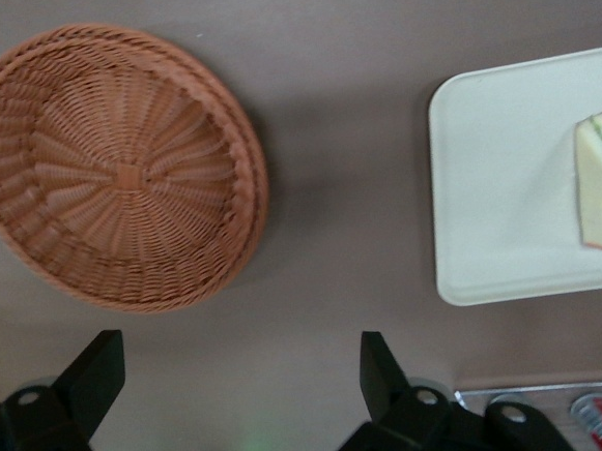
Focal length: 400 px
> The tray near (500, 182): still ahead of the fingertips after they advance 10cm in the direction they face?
yes
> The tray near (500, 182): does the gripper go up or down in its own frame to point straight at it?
up
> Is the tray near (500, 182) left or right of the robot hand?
right
